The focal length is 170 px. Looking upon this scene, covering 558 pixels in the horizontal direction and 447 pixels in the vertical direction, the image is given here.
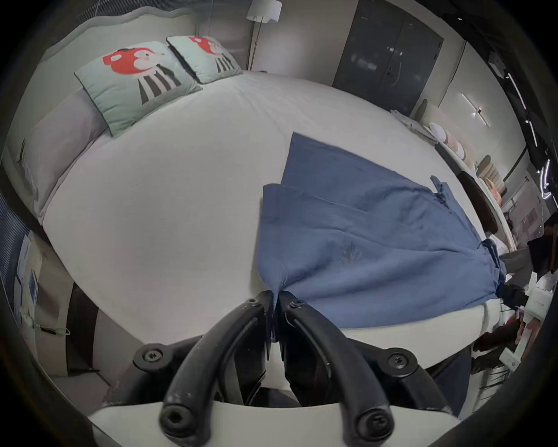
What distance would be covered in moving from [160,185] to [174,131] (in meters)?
0.180

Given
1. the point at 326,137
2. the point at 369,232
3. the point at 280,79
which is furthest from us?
the point at 280,79

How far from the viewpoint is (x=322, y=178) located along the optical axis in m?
0.247

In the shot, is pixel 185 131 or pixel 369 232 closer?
pixel 369 232

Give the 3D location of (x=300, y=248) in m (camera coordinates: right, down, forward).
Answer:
(0.022, 0.026, 0.167)

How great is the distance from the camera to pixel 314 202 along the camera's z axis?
21.2cm

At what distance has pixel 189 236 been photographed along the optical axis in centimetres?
17.3

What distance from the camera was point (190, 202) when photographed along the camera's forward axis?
0.198 m

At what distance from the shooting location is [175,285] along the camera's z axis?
0.470ft

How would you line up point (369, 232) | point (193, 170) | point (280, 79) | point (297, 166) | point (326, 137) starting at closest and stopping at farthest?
1. point (369, 232)
2. point (193, 170)
3. point (297, 166)
4. point (326, 137)
5. point (280, 79)

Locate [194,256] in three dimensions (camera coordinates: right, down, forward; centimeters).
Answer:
(-9.3, 3.6, 16.4)

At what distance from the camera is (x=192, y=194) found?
8.07 inches

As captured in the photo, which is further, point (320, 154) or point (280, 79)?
point (280, 79)

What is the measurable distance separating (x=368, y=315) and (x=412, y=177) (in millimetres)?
392

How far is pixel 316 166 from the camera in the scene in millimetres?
268

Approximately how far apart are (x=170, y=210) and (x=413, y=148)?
84.1cm

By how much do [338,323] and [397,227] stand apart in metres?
0.175

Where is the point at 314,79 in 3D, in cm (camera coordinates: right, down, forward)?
(54.4, -223.1, 188.3)

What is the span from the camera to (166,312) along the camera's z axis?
0.127 m

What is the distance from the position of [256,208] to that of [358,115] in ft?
2.187

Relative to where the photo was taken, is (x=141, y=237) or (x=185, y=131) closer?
(x=141, y=237)

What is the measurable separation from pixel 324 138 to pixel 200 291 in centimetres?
37.3

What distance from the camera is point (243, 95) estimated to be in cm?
45.5
